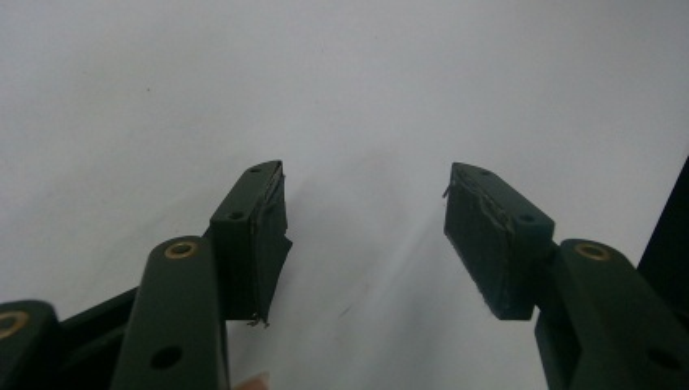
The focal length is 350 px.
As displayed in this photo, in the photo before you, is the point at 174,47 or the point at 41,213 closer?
the point at 41,213

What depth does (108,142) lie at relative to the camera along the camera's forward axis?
0.394 ft

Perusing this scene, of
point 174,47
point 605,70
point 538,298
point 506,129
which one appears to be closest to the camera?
point 538,298

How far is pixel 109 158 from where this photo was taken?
0.119 metres

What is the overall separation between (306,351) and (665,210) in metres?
0.172

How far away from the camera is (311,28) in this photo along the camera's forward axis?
148 mm

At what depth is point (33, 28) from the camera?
0.411ft

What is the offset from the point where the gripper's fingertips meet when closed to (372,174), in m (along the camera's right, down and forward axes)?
(0.006, -0.003, 0.028)

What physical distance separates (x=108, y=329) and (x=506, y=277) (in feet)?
0.264

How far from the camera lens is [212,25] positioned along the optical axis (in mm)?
139

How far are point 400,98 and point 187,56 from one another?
0.085 metres

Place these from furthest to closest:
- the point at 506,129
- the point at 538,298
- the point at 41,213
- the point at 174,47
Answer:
1. the point at 506,129
2. the point at 174,47
3. the point at 41,213
4. the point at 538,298

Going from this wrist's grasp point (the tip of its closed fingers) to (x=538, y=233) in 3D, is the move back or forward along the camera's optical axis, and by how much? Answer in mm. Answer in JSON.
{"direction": "back", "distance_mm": 35}

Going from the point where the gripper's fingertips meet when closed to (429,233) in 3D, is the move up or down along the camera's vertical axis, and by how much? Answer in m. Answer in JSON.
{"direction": "down", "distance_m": 0.019}

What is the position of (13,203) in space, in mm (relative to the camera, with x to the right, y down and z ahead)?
(-104, 3, 110)

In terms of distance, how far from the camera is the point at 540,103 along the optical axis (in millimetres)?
161

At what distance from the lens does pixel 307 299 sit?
119 mm

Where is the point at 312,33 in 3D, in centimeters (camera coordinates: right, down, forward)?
(-1.3, -6.8, 14.7)

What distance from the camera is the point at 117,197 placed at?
11.6 cm

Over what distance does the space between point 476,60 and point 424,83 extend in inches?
1.20

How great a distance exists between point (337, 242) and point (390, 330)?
0.116 feet

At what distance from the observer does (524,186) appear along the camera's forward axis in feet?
0.485

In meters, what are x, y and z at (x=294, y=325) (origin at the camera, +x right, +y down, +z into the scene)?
(-0.016, 0.043, 0.116)

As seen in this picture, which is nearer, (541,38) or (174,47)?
(174,47)

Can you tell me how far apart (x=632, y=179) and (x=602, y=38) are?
0.251 ft

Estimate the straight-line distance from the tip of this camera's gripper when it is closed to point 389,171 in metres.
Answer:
0.033

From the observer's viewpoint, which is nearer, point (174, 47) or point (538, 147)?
point (174, 47)
